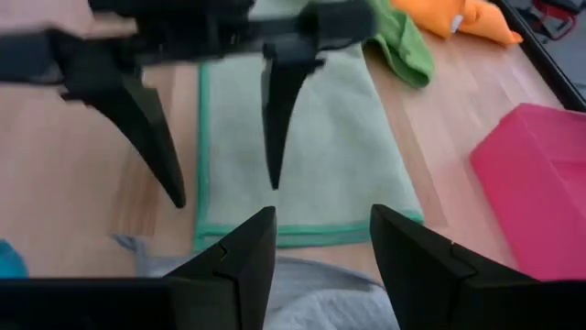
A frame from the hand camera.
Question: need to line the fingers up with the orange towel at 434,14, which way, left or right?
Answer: right

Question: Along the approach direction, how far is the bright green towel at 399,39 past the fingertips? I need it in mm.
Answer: about 284 millimetres

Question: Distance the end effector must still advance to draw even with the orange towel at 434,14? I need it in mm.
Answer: about 361 millimetres

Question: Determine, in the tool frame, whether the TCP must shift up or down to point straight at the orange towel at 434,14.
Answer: up

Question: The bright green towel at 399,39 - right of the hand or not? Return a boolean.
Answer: true

